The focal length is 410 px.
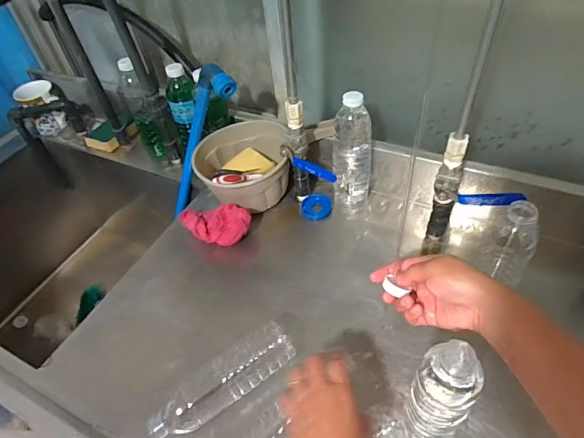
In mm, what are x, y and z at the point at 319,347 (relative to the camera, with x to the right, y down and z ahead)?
(39, 180, 570)

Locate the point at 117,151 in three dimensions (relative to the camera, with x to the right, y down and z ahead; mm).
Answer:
(-406, -156, 969)

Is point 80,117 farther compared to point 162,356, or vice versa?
point 80,117

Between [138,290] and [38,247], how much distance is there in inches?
24.95

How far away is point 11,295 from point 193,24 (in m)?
0.82

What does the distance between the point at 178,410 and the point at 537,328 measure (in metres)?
0.42

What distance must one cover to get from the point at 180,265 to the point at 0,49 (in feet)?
3.17

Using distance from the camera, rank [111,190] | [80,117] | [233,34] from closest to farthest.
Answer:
[233,34], [80,117], [111,190]

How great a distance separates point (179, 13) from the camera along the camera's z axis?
90.7 cm

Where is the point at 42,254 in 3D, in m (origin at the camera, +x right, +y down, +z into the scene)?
(-0.696, 0.101, 1.147)

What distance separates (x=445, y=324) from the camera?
431 millimetres

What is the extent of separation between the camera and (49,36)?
1.11 metres

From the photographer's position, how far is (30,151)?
1031 millimetres

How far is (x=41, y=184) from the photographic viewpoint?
3.581ft

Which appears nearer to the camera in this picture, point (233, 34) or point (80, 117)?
point (233, 34)

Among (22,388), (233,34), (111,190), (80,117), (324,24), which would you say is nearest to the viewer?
(22,388)

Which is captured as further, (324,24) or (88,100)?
(88,100)

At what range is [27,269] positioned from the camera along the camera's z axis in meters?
1.11

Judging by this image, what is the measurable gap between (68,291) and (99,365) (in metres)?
0.67

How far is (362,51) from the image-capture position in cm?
72.9

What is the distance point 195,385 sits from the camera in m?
0.54

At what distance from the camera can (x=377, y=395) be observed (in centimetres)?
53.1

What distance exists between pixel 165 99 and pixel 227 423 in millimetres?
586
